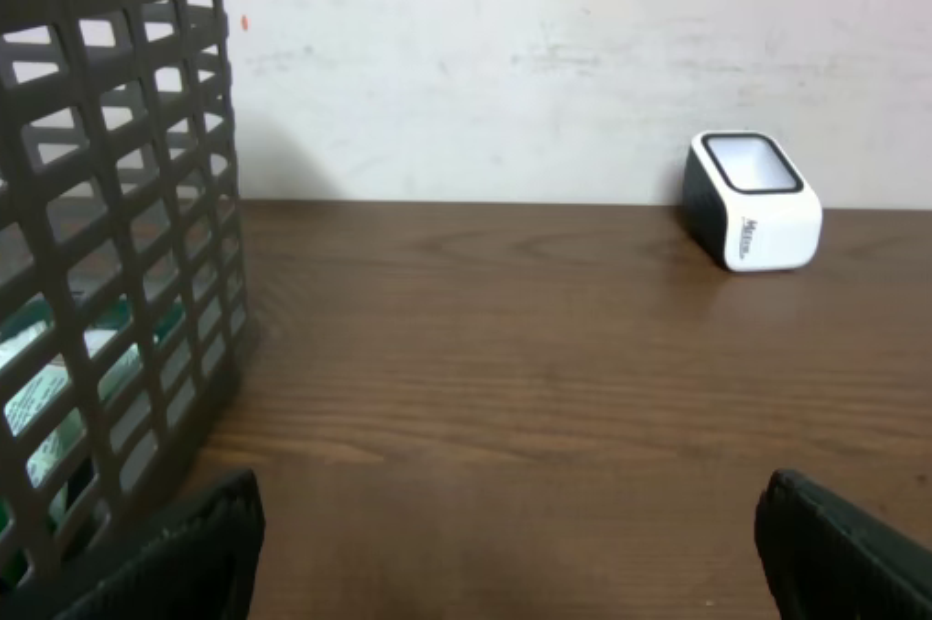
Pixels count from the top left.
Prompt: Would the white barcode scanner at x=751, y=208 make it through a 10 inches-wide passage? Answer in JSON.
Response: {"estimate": true}

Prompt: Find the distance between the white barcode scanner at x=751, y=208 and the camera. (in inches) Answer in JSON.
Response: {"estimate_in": 18.9}

